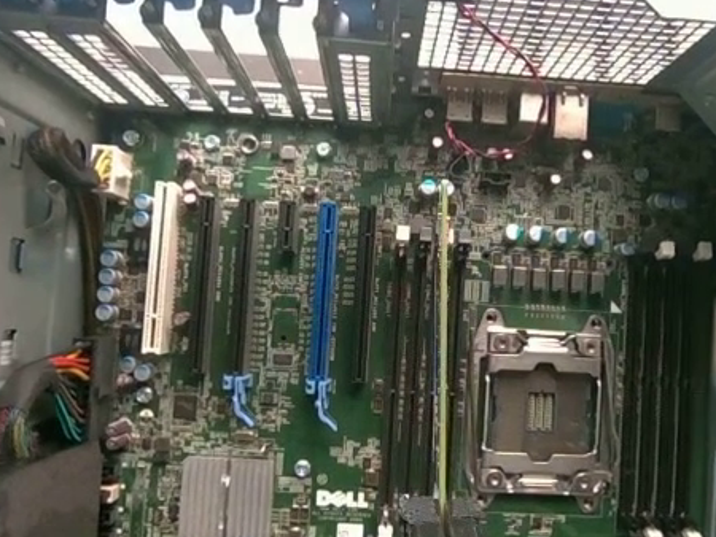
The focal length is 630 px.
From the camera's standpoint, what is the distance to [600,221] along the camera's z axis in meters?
0.33

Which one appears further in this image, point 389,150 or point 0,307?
point 389,150

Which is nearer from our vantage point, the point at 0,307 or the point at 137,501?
the point at 0,307

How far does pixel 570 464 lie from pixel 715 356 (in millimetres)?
98

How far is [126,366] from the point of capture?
0.32 m

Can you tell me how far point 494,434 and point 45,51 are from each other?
0.878ft

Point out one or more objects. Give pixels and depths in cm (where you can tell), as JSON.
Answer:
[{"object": "ram", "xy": [444, 334]}, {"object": "empty CPU socket", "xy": [541, 409], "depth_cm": 31.9}]

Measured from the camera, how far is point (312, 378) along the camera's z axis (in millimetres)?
318

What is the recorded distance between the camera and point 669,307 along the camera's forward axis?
0.32 meters

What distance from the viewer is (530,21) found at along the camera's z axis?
0.24 meters

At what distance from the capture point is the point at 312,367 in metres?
0.32

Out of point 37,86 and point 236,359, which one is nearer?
point 37,86

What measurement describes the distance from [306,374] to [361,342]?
3.3cm

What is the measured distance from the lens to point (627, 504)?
0.31 meters

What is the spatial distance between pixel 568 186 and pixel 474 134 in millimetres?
58

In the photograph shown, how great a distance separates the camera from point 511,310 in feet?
1.07

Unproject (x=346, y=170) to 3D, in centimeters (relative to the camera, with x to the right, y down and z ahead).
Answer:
(-0.6, -5.2, 33.4)

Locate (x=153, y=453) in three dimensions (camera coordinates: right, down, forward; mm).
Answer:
(-104, 95, 326)
